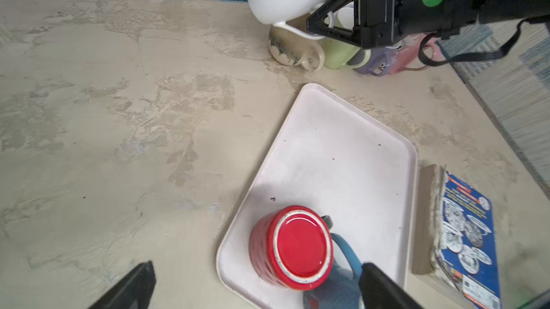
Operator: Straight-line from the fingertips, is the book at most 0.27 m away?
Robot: No.
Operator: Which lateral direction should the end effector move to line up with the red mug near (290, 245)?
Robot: Right.
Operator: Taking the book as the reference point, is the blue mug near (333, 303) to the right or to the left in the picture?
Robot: Left.
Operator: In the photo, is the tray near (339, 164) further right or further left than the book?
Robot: Left.
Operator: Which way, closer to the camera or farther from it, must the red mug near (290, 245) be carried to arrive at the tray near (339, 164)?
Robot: Farther.
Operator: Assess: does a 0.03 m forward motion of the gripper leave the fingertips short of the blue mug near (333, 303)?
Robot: Yes.
